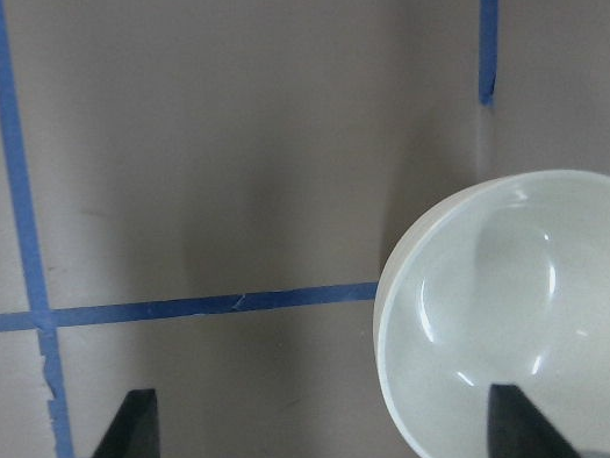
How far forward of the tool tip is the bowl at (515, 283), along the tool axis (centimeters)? 14.2 cm
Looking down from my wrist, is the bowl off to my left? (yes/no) no
